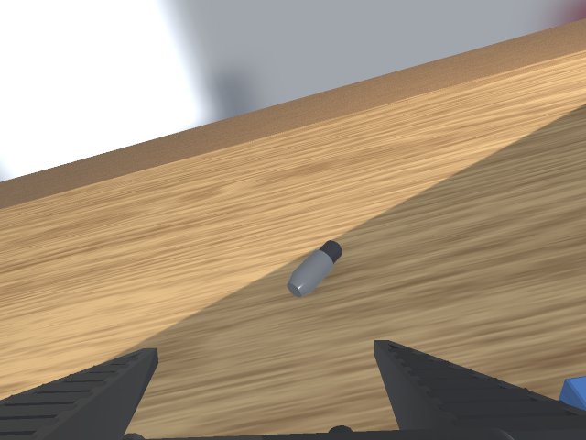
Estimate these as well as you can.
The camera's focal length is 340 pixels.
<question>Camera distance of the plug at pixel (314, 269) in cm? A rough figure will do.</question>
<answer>~19 cm.</answer>
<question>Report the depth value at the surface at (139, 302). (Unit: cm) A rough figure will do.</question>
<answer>~23 cm.</answer>
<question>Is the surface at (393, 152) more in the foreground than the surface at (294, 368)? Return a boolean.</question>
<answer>False</answer>
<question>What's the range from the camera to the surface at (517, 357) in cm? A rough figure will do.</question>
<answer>~14 cm.</answer>
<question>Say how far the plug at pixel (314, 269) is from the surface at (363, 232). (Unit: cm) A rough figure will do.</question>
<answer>~6 cm.</answer>
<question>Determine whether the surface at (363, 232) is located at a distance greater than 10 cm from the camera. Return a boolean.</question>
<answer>True</answer>
